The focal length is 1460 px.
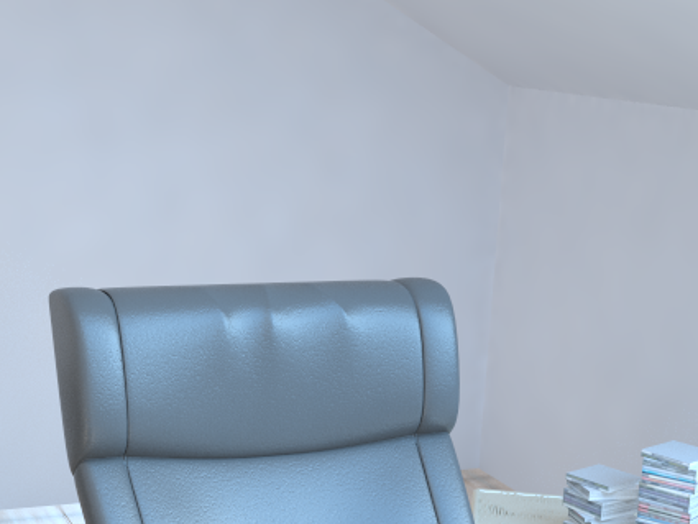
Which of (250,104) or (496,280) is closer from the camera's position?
(250,104)

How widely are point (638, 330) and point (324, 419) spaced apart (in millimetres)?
2283

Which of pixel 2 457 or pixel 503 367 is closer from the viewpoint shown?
pixel 2 457

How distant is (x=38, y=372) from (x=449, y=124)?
1714 mm

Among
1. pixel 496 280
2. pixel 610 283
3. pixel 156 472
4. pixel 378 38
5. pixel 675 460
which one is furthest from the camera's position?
pixel 496 280

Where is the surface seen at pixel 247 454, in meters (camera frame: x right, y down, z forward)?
(-0.18, 0.34, 2.58)

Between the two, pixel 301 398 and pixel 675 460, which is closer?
pixel 301 398

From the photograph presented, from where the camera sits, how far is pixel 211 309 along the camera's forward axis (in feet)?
8.33

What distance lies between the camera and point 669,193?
14.9 ft

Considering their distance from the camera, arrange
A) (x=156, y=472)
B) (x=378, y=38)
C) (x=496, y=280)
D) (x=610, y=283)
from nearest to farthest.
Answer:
(x=156, y=472) < (x=610, y=283) < (x=378, y=38) < (x=496, y=280)

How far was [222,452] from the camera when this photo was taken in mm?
2552

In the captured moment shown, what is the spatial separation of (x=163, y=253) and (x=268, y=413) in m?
2.47

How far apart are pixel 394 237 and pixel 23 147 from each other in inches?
54.4

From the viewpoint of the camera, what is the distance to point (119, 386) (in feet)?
7.99

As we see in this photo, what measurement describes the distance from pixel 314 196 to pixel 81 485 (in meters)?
2.81

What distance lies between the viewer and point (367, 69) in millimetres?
5168

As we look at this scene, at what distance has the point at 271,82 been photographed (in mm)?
5031

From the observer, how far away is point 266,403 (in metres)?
2.57

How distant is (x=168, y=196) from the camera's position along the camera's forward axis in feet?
16.2

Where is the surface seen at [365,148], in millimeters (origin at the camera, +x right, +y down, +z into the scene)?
(57, -397, 5215)

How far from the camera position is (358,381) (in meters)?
2.64

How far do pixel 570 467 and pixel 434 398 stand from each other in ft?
8.18

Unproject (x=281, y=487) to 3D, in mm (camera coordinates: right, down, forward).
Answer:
(-120, 400, 2568)
